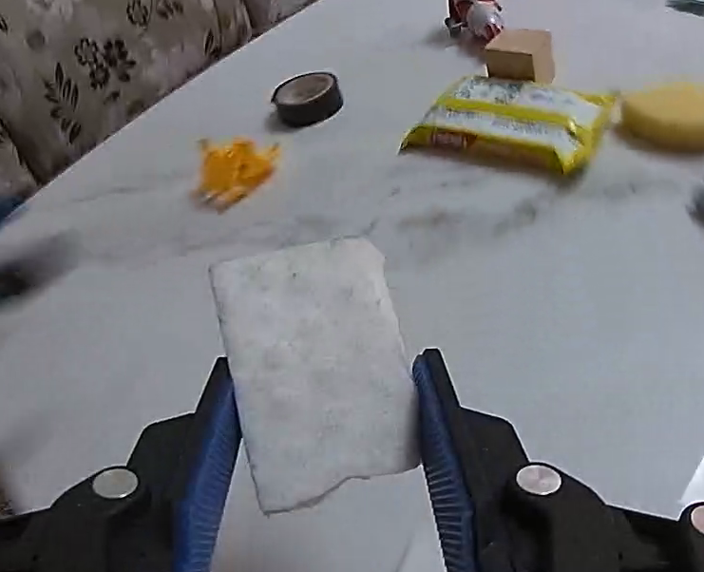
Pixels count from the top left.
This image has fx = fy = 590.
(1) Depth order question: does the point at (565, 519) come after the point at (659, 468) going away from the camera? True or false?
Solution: False.
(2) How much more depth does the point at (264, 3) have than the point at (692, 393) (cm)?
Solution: 133.4
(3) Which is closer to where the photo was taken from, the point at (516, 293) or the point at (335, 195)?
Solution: point at (516, 293)
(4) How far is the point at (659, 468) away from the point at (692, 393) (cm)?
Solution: 3.4
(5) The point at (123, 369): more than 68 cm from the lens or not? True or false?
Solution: False.
